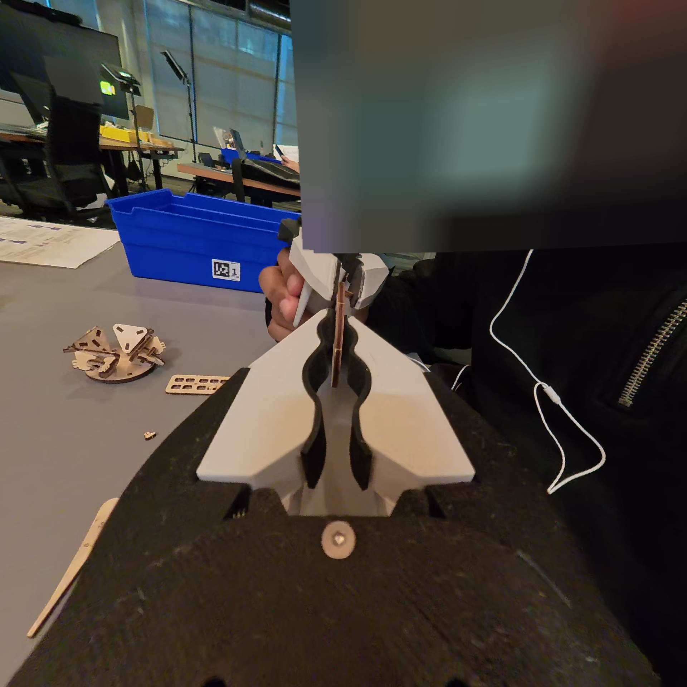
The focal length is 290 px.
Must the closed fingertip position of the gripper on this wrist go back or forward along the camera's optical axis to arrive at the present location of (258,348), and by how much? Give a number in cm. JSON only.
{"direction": "forward", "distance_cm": 18.7}

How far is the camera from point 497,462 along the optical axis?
0.221 feet

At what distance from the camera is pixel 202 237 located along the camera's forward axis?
40.5 centimetres

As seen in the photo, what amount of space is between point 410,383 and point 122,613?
0.077 meters

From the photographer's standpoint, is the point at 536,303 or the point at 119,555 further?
the point at 536,303

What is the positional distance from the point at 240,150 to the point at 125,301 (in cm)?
178.9

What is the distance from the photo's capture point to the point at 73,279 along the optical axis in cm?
38.7

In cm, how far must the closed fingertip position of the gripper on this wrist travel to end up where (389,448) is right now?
9.2

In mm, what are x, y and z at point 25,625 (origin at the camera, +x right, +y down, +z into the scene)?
(-139, 123, 126)

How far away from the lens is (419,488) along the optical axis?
2.49 inches

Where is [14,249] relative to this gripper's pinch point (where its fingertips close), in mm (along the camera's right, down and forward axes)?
(-486, -124, 273)

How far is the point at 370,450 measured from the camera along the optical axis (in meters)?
0.070

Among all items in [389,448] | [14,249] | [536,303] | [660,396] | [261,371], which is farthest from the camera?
[14,249]

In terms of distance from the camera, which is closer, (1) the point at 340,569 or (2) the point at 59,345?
(1) the point at 340,569

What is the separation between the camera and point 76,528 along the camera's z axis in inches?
6.24

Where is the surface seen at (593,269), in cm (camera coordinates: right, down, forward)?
(18.1, -5.3, 20.9)

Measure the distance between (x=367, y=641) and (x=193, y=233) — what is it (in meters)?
0.460

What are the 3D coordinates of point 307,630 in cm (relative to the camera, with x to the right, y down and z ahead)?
(-0.5, 4.0, 4.1)

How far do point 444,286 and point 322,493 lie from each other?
0.300 meters

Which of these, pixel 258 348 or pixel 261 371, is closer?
pixel 261 371

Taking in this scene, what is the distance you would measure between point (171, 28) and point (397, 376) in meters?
7.524

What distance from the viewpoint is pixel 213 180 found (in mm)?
1539

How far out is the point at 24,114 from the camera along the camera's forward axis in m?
4.398

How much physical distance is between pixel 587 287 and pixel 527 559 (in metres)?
0.230

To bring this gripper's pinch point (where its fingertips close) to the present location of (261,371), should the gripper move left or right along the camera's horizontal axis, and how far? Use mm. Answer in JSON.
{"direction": "left", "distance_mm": 27}

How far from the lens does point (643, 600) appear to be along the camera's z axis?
0.171m

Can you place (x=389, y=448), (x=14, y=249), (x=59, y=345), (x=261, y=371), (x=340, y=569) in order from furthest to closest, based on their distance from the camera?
(x=14, y=249) → (x=59, y=345) → (x=261, y=371) → (x=389, y=448) → (x=340, y=569)
